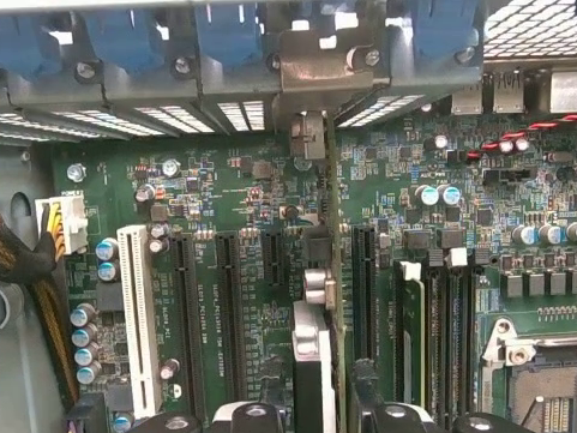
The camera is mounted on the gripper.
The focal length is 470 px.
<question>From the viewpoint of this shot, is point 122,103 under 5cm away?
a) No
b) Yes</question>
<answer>a) No</answer>
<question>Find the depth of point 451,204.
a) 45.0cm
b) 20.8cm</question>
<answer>b) 20.8cm</answer>
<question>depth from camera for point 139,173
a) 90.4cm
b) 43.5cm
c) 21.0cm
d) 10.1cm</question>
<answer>c) 21.0cm</answer>
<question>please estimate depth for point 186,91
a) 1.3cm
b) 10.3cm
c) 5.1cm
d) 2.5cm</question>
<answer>b) 10.3cm</answer>
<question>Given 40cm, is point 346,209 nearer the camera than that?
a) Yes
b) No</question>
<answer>a) Yes</answer>
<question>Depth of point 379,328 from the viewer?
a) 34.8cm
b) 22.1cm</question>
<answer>b) 22.1cm</answer>
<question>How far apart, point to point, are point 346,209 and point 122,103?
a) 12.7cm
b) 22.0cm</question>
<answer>a) 12.7cm</answer>
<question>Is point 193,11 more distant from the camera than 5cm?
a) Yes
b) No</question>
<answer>a) Yes</answer>
